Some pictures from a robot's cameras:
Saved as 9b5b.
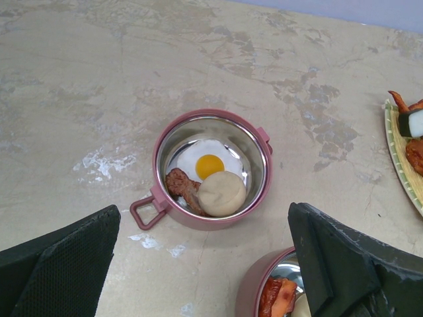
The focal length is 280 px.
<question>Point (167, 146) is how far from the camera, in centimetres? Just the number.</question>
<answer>36.1</answer>
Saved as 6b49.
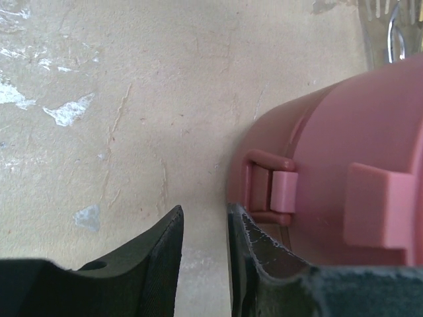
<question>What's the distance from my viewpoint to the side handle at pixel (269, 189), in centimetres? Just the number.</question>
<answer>14.5</answer>
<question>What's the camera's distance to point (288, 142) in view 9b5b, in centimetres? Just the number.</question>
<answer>44.2</answer>
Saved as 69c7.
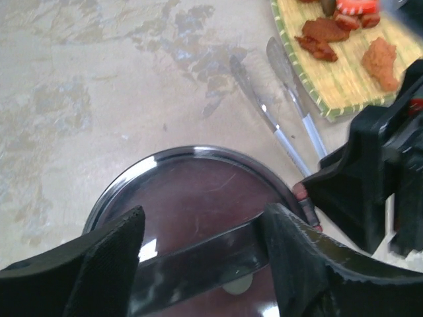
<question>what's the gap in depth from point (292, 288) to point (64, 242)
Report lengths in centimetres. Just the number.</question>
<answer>25.2</answer>
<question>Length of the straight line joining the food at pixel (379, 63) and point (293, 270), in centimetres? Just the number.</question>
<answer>35.9</answer>
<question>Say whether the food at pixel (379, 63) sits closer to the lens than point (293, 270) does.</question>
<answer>no</answer>
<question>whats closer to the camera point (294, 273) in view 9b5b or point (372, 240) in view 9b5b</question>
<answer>point (372, 240) in view 9b5b</answer>
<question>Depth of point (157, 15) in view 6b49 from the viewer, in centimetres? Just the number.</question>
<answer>21.0</answer>
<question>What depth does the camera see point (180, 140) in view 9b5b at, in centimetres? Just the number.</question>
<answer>38.5</answer>
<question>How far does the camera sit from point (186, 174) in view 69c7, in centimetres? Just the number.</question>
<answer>18.2</answer>
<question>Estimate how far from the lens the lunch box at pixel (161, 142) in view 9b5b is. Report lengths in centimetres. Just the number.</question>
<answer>34.3</answer>
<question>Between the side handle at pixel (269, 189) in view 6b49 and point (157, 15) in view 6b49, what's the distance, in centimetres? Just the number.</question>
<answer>15.3</answer>
